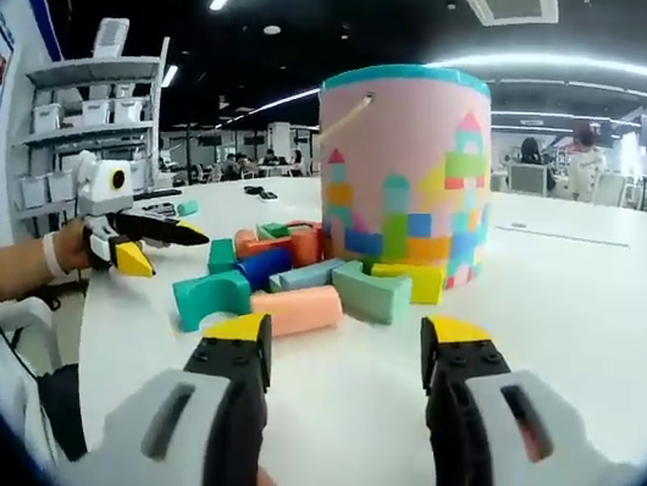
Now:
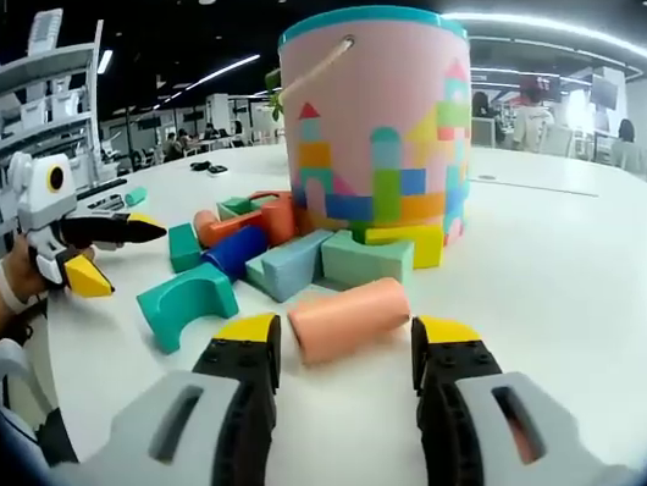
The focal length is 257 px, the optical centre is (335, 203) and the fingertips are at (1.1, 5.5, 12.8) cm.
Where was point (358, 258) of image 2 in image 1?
[359, 285]
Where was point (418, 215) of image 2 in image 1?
[422, 256]
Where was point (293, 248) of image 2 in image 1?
[308, 270]
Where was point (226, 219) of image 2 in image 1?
[262, 239]
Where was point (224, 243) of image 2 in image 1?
[255, 258]
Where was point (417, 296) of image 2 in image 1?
[409, 326]
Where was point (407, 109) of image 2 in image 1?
[417, 159]
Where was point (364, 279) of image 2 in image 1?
[362, 304]
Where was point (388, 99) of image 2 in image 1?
[401, 150]
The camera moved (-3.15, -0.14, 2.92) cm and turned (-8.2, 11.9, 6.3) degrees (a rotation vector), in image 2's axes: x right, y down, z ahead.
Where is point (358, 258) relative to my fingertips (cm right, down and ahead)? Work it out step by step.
Same point in image 1: (359, 285)
Lens distortion: small
Without the rotation = (359, 285) rotated by (8.2, -11.9, -6.3) degrees = (312, 246)
Shift in x = 312 - 358 = -46 px
Pixels from centre = 312 - 335 = -23 px
Depth = (focal length × move right - pixels from centre × move ahead) / shift = (257 × (-3.15) - (-23) × 2.92) / (-46) = (-809.55 - (-67.16)) / (-46) = -742.39 / (-46) = 16.1 cm
Right of the camera = (x - centre x) × depth / focal length = (358 - 335) × 16.1 / 257 = 1.4 cm
Down from the camera = (y - centre y) × depth / focal length = (258 - 203) × 16.1 / 257 = 3.4 cm
From the fingertips = (right, down, depth) - fingertips = (1.4, 3.4, 16.1) - (1.1, 5.5, 12.8) = (0.3, -2.1, 3.3) cm
Is that point where the fingertips would close? no
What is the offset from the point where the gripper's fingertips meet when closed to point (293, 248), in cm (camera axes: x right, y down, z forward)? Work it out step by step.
Same point in image 1: (308, 270)
Lens distortion: small
Without the rotation = (308, 270) rotated by (8.2, -11.9, -6.3) degrees = (259, 239)
Shift in x = 259 - 293 = -34 px
Pixels from centre = 259 - 335 = -76 px
Depth = (focal length × move right - pixels from centre × move ahead) / shift = (257 × (-3.15) - (-76) × 2.92) / (-34) = (-809.55 - (-221.92)) / (-34) = -587.63 / (-34) = 17.3 cm
Right of the camera = (x - centre x) × depth / focal length = (293 - 335) × 17.3 / 257 = -2.8 cm
Down from the camera = (y - centre y) × depth / focal length = (248 - 203) × 17.3 / 257 = 3.0 cm
From the fingertips = (right, down, depth) - fingertips = (-2.8, 3.0, 17.3) - (1.1, 5.5, 12.8) = (-3.9, -2.5, 4.5) cm
Is that point where the fingertips would close? no
